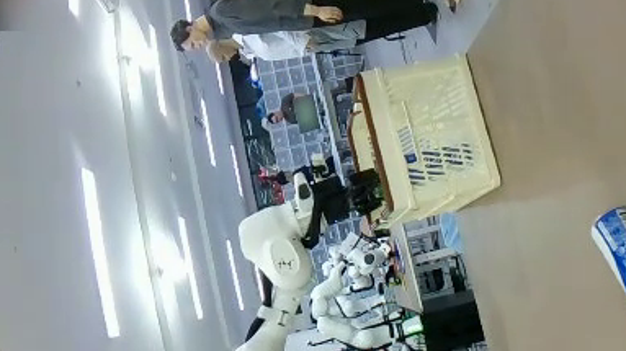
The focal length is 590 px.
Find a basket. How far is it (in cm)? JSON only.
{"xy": [422, 134], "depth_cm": 101.3}
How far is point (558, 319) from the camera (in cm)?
100.8
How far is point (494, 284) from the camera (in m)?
1.345
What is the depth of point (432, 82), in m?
1.030
